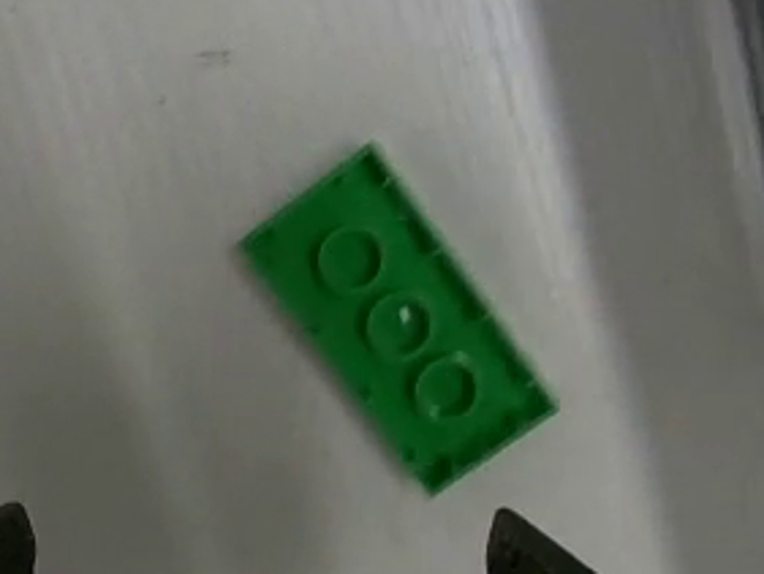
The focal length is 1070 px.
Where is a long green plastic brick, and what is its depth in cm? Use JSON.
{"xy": [349, 257], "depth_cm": 20.6}
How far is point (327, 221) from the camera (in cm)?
20.4
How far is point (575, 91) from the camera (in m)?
0.20
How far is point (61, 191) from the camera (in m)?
0.21
